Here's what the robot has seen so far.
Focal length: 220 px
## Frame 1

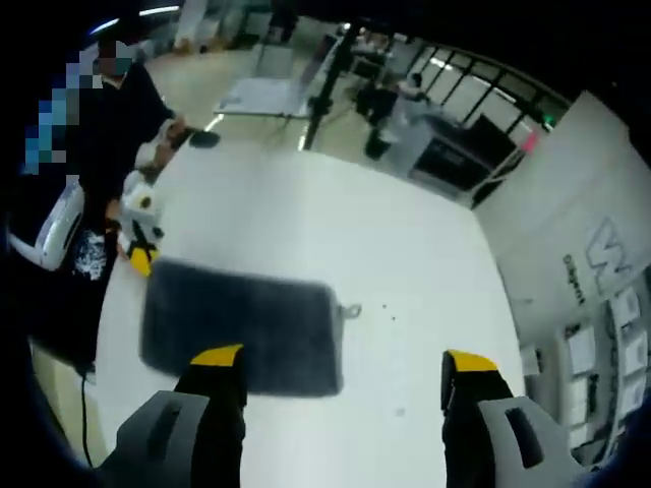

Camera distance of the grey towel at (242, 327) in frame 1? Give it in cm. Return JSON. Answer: {"value_cm": 29.8}
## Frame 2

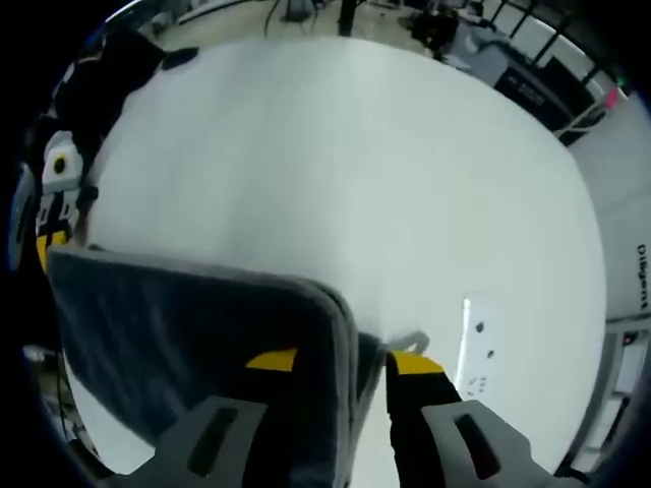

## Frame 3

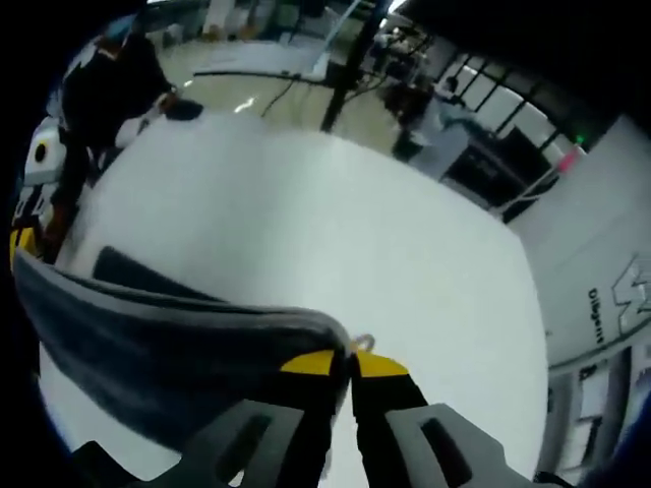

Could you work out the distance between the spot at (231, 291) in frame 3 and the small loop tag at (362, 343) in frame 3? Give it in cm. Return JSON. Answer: {"value_cm": 15.8}
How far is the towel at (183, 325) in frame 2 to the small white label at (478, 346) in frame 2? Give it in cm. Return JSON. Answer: {"value_cm": 23.3}
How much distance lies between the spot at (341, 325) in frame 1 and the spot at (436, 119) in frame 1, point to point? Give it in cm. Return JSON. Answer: {"value_cm": 251.2}
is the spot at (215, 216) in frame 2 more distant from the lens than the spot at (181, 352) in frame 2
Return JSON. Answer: {"value": true}
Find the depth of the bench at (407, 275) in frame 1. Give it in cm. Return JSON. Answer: {"value_cm": 50.6}
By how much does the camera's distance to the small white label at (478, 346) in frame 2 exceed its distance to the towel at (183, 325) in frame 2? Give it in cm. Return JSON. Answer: {"value_cm": 5.1}
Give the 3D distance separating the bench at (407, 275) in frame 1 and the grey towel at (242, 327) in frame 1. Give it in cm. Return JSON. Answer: {"value_cm": 38.4}
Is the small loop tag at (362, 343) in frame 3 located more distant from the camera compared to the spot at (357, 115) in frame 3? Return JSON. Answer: {"value": false}
